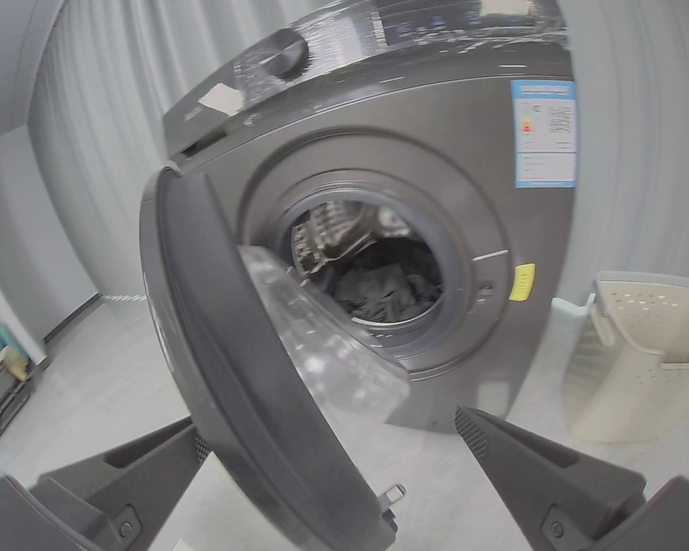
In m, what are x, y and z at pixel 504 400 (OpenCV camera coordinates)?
(0.318, 0.243, 0.395)

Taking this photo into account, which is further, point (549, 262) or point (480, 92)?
point (549, 262)

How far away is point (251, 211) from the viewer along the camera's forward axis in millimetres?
383

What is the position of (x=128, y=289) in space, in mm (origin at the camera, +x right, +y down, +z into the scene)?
(-2209, 122, 1967)

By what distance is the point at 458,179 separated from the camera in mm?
251

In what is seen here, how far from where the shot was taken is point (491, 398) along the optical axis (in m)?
0.406

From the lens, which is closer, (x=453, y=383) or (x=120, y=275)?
(x=453, y=383)

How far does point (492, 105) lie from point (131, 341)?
7.040 feet

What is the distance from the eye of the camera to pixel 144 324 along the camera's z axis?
154.2 centimetres

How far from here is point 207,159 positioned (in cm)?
34.7

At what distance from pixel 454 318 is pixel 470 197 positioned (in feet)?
0.600

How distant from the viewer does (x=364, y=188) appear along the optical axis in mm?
297

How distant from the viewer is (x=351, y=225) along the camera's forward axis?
0.653 m

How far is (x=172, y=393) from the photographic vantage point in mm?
874

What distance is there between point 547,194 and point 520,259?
0.276ft

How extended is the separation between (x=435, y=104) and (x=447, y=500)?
28.56 inches

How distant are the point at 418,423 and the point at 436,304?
1.094 feet

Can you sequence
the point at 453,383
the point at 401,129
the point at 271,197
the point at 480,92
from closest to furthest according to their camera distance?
the point at 480,92
the point at 401,129
the point at 271,197
the point at 453,383

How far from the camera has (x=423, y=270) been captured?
1.866 feet

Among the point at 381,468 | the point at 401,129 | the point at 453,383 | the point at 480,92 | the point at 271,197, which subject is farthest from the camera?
the point at 381,468

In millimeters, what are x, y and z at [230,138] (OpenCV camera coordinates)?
(-165, -204, 311)

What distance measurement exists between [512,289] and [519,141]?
7.22 inches

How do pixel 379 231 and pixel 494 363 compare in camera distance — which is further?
pixel 379 231
